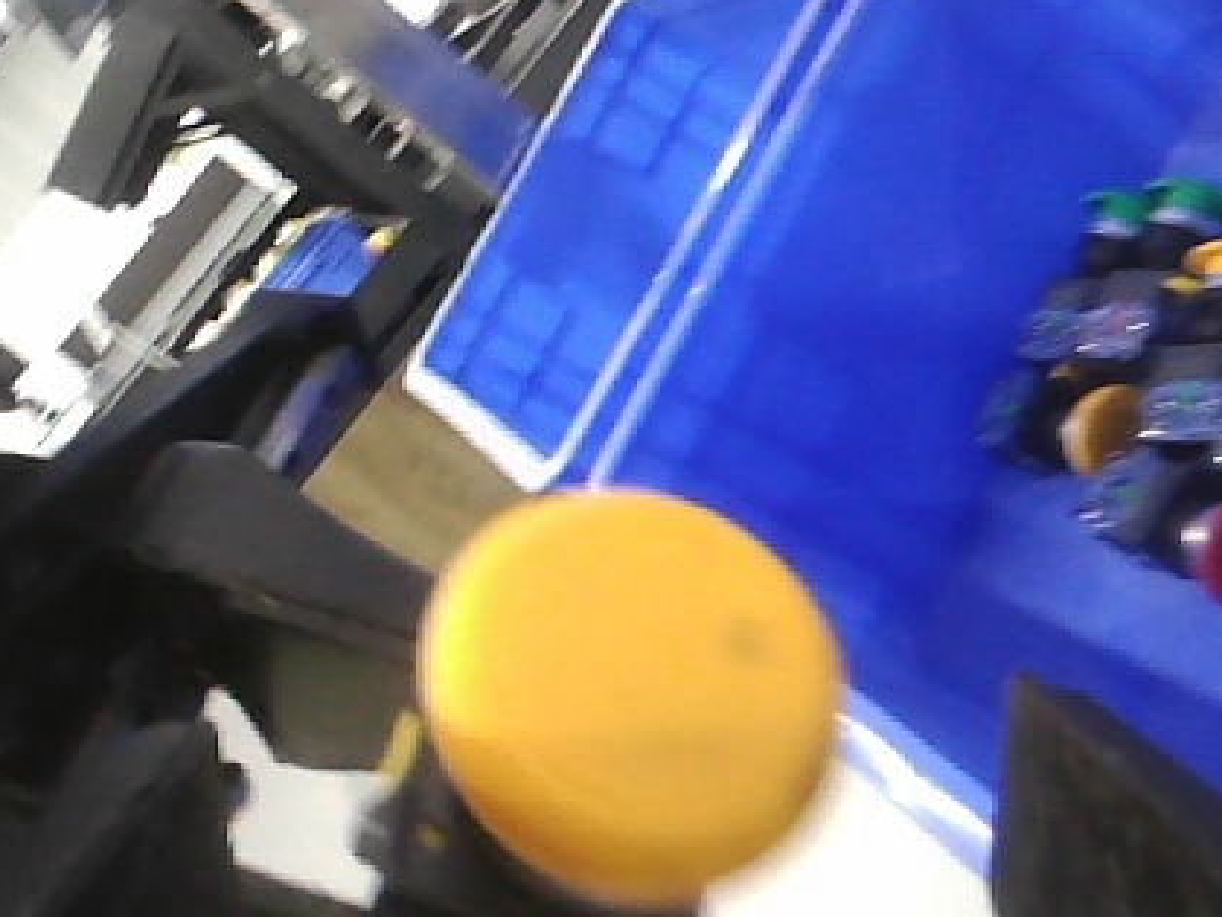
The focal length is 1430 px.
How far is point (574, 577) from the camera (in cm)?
12.9
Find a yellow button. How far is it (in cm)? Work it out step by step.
Location: (632, 676)
Edges: (478, 538), (778, 838)
Size in pixels = √((778 − 478)² + (838 − 538)²) = 424 px
Real size ≈ 3.7 cm
Distance = focal length × real size ÷ size in pixels = 1430 × 3.7 ÷ 424 = 12.5 cm
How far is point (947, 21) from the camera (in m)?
0.58
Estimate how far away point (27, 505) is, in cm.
18.5
